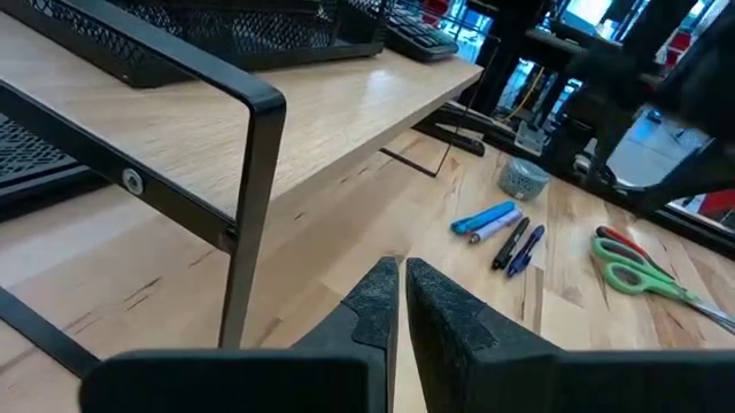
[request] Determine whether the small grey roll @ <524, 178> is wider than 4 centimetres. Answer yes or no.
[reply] yes
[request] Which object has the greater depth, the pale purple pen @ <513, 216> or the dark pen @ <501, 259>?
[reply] pale purple pen
